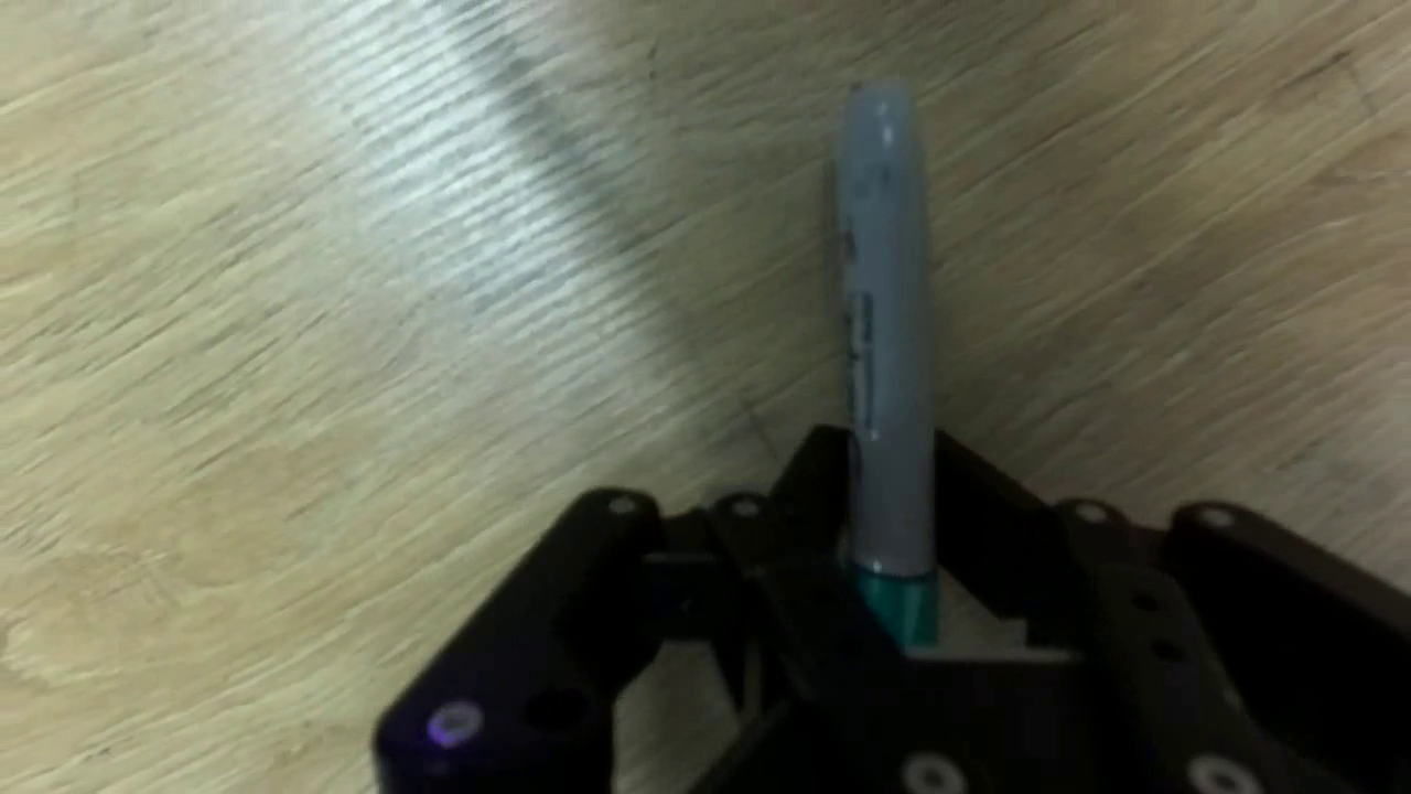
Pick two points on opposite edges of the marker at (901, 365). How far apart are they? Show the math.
Physical size ≈ 1.5 cm
Endpoints: (850, 367), (931, 364)
Apparent size = sqrt((931 - 850)^2 + (367 - 364)^2) = 81 px
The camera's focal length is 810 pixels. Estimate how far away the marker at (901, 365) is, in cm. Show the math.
Depth = focal length * physical size / apparent size = 810 * 1.5 / 81 = 15.0 cm
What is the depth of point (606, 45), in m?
0.169
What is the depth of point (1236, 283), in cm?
17.6
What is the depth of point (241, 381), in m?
0.164
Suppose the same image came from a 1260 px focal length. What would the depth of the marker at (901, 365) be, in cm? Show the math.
Depth = focal length * physical size / apparent size = 1260 * 1.5 / 81 = 23.3 cm
